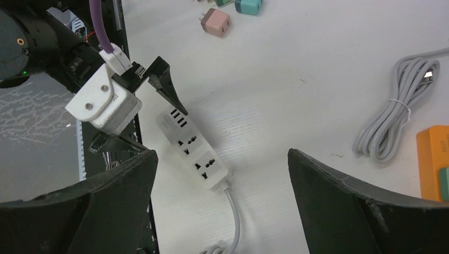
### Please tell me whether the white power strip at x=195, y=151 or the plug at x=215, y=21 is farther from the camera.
plug

